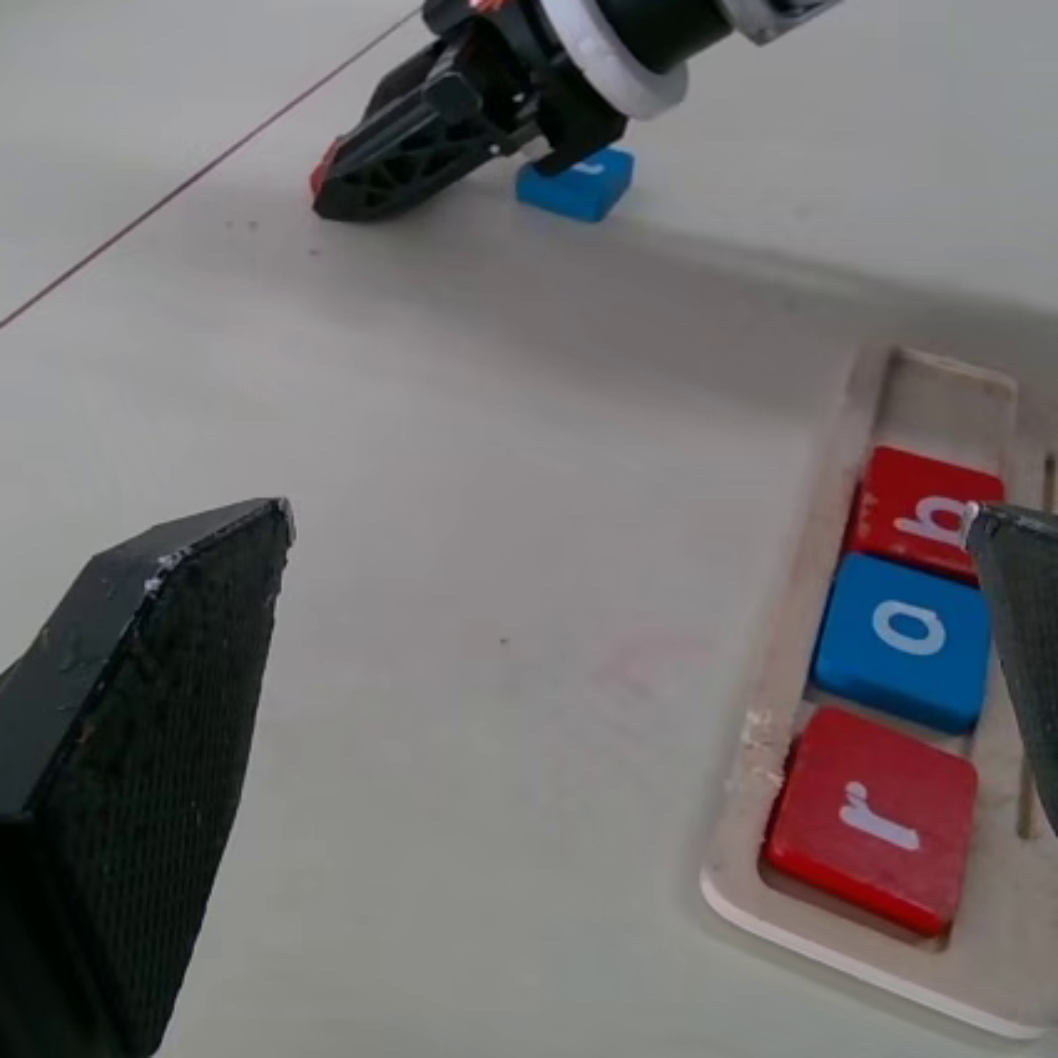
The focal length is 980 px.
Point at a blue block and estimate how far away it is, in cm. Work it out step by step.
Pixel: (571, 182)
Opposite edges: (523, 202), (630, 178)
Size in the image = √((630 - 523)² + (202 - 178)²) = 110 px
Physical size ≈ 3.6 cm
Distance = focal length × physical size / size in the image = 980 × 3.6 / 110 = 32.1 cm
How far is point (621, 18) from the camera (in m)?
0.248
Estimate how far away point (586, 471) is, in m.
0.238
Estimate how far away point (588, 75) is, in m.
0.255
